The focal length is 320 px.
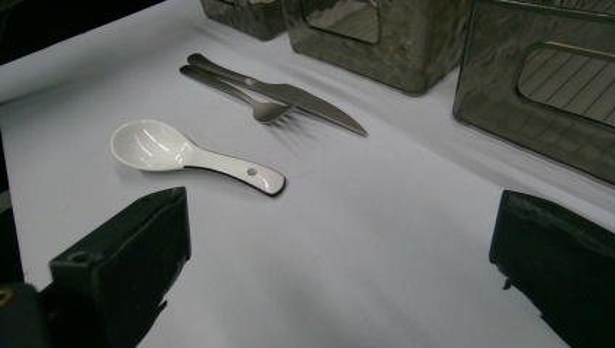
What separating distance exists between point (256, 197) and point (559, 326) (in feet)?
0.497

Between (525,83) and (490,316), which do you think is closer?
(490,316)

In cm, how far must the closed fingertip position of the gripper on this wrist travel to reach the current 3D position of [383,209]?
6.5

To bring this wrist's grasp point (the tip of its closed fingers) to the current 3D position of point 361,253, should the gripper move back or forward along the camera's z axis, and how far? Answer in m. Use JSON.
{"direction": "forward", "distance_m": 0.041}

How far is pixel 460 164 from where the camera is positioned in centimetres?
17.8

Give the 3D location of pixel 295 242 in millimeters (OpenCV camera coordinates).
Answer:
(-6, 36, 165)

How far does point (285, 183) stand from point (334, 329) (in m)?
0.090

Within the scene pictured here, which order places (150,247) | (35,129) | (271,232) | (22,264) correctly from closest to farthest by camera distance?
(150,247) < (271,232) < (22,264) < (35,129)

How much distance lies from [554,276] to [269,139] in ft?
0.603

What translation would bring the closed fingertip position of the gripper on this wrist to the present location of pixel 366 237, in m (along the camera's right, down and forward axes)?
(0.021, 0.025, 0.047)

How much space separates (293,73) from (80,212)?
19.7 cm

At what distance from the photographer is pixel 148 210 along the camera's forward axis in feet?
0.236

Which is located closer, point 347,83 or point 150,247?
point 150,247

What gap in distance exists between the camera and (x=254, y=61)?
314 millimetres

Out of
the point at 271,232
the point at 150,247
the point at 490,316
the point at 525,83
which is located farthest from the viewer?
the point at 525,83

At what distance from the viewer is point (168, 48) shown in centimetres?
38.0

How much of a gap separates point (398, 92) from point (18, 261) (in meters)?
0.277

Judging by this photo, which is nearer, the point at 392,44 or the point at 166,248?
the point at 166,248

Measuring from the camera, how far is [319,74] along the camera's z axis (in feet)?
0.895

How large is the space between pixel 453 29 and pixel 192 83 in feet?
0.761

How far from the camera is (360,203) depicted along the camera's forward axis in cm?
17.4

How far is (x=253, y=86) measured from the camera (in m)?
0.274

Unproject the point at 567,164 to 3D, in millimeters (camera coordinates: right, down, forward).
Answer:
(136, -5, 163)

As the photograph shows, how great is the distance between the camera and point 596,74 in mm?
207

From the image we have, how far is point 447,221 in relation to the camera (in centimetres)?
15.6

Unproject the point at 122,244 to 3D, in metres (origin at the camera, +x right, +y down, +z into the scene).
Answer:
(-0.035, 0.014, 0.060)

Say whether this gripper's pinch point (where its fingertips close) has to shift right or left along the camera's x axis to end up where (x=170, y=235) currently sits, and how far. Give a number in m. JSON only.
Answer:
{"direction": "left", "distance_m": 0.042}
